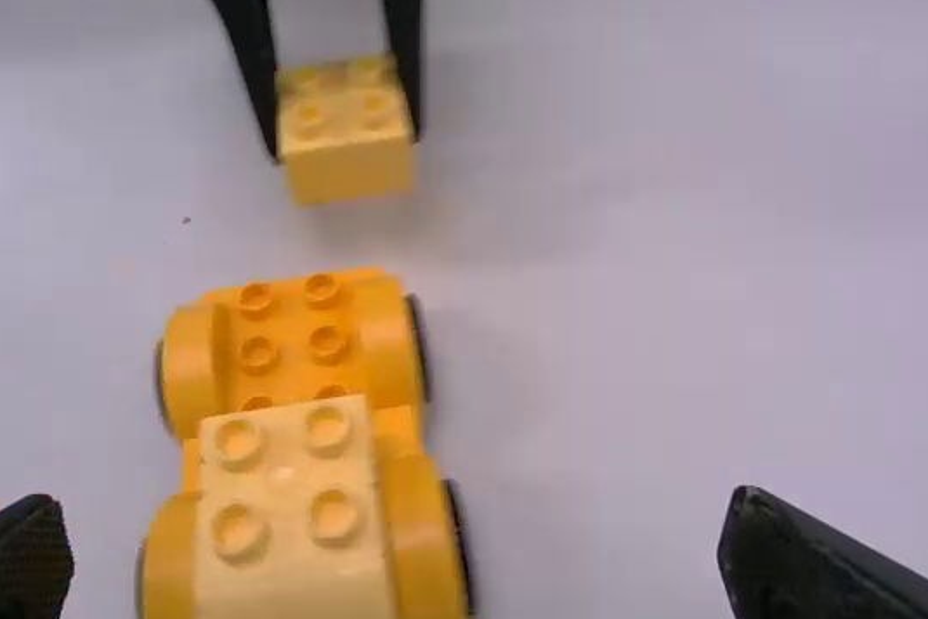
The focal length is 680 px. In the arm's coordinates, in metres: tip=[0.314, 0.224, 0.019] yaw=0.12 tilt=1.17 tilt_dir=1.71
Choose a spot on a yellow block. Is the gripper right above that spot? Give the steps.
Yellow block: at (344, 120)
Where the gripper would land: (400, 585)
Gap right in the image ≈ -0.012 m
Gap up in the image ≈ 0.109 m
Image right, in the arm's axes = (cos(yaw), sin(yaw)) = (cos(0.12), sin(0.12)) = (0.993, 0.120)
Image up, in the arm's axes = (-sin(yaw), cos(yaw)) = (-0.120, 0.993)
Move = gap right × image right + gap up × image up = -0.012 × (0.993, 0.120) + 0.109 × (-0.120, 0.993) = (-0.025, 0.107) m
Goal = tip + move = (0.314, 0.224) + (-0.025, 0.107) = (0.289, 0.331) m
Length of the move = √((-0.025)² + 0.107²) = 0.110 m
Lined up (within 0.02 m)? 0.110 ≥ 0.02, so no
